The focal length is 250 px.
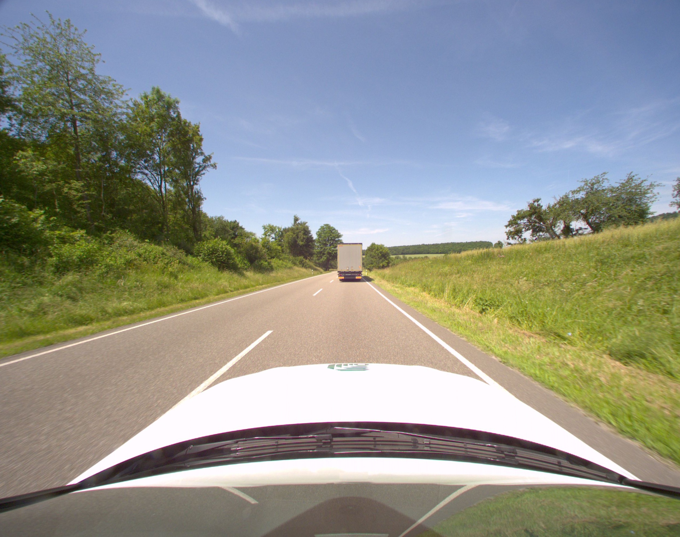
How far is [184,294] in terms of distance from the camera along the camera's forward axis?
13054 mm

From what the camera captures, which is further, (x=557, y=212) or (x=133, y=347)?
(x=557, y=212)

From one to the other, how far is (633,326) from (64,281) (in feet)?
52.9

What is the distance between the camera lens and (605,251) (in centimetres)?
937

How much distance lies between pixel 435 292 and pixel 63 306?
45.4 feet

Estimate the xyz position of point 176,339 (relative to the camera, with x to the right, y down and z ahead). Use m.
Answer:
(-3.68, 1.57, 5.58)

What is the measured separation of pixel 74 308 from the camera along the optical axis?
7.79 m

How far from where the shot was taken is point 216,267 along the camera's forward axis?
22.8 metres

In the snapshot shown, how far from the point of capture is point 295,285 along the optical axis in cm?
2161

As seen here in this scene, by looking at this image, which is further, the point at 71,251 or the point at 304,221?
the point at 304,221

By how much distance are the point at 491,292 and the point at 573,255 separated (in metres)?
6.42

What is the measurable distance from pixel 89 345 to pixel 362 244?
2140 centimetres

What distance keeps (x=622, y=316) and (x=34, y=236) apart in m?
19.8

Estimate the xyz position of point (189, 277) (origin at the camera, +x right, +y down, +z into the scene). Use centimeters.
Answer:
(-1068, 71, 1752)

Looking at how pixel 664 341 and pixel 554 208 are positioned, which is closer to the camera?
pixel 664 341

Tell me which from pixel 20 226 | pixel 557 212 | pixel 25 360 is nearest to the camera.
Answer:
pixel 25 360

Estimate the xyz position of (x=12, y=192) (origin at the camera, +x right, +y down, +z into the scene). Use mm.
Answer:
(-18952, -4200, 14509)

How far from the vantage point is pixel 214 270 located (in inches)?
822

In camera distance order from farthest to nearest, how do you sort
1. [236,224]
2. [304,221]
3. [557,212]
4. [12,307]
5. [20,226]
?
[236,224] → [304,221] → [557,212] → [20,226] → [12,307]

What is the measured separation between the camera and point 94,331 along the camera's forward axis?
622 cm

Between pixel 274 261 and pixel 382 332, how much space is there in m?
43.1

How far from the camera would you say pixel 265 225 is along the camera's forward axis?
61338 millimetres

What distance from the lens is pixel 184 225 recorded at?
104 ft
